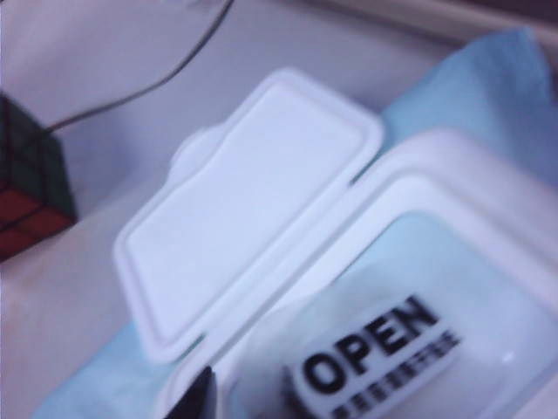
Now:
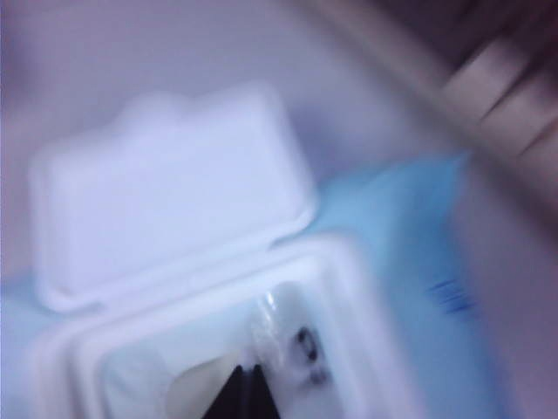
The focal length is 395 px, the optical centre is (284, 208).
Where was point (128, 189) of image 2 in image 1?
[219, 228]
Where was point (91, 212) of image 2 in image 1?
[181, 263]
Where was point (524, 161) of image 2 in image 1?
out of view
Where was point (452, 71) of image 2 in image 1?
out of view
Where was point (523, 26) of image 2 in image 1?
out of view
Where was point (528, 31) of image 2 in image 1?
out of view
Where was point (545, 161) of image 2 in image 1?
out of view
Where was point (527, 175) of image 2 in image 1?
out of view
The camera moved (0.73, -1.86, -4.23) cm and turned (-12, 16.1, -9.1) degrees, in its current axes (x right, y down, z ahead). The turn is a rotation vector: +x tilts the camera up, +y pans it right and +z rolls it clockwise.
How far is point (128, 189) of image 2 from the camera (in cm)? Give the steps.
In image 1: (219, 228)
Lens distortion: small
With the camera's turn undone = (219, 228) rotated by (12, -16.1, 9.1) degrees = (98, 121)
Parallax in y = 121 - 189 = -68 px
Pixels from centre = 121 - 208 = -87 px
Depth = (focal length * move down - pixels from centre * move ahead) / parallax = (395 * (-1.86) - (-87) * (-4.23)) / (-68) = (-734.7 - 368.01) / (-68) = -1102.71 / (-68) = 16.2 cm
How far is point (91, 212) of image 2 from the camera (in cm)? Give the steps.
In image 1: (181, 263)
Lens distortion: small
With the camera's turn undone = (181, 263) rotated by (12, -16.1, 9.1) degrees = (48, 153)
Parallax in y = 153 - 212 = -59 px
Pixels from centre = 153 - 208 = -55 px
Depth = (focal length * move down - pixels from centre * move ahead) / parallax = (395 * (-1.86) - (-55) * (-4.23)) / (-59) = (-734.7 - 232.65) / (-59) = -967.35 / (-59) = 16.4 cm
